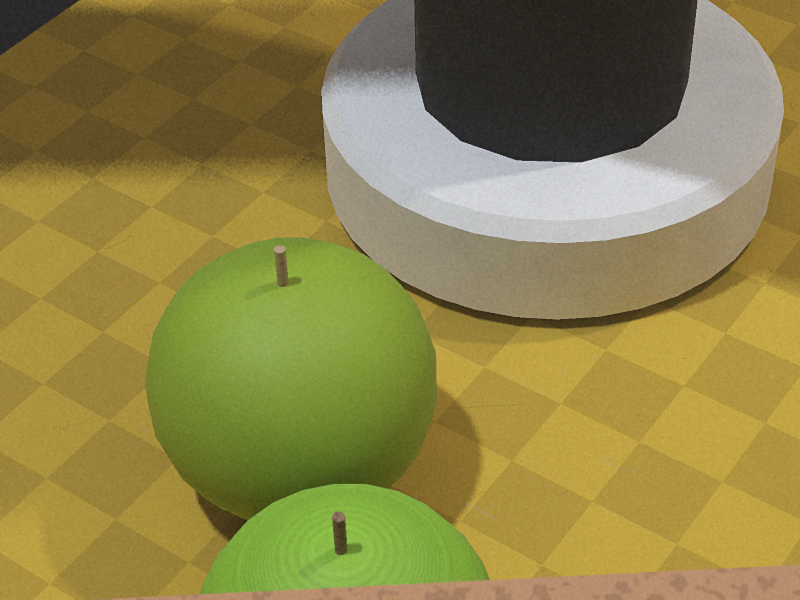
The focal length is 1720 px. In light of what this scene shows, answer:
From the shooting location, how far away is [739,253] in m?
0.468

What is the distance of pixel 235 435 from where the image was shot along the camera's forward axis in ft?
1.213

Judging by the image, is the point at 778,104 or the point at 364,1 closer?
the point at 778,104

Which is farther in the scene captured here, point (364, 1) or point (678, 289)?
point (364, 1)

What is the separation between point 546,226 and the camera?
43.3cm

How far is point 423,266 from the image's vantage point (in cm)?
45.4

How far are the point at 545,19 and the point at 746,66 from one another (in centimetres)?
8.4

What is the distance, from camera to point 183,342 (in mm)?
377

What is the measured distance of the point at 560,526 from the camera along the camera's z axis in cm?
40.7

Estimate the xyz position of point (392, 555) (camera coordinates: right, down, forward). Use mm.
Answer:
(-1, 49, 331)

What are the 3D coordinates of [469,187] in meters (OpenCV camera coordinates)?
(0.018, -0.029, 0.443)

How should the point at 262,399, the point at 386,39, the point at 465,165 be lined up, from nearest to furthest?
the point at 262,399
the point at 465,165
the point at 386,39

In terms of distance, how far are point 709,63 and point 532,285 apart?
0.088 m

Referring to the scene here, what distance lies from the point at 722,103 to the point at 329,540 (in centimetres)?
19.5

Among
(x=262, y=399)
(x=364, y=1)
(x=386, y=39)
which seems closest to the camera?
(x=262, y=399)

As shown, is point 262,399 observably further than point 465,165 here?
No

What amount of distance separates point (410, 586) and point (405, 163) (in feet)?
0.710

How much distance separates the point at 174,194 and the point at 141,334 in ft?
0.188

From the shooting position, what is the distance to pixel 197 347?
0.374 metres

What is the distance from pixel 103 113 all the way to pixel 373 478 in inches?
7.60

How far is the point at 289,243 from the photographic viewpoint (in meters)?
0.393

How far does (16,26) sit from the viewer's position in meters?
1.814

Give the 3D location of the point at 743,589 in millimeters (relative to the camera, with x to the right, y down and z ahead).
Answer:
(49, 41, 246)
